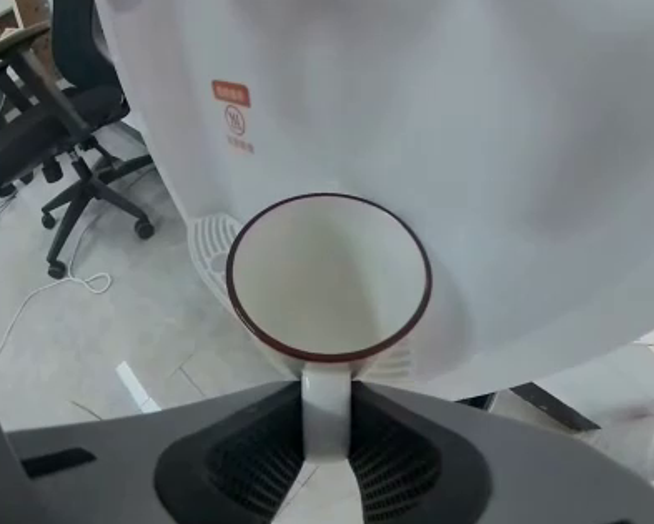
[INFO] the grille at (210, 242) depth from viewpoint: 21.6cm.
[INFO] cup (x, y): (327, 271)
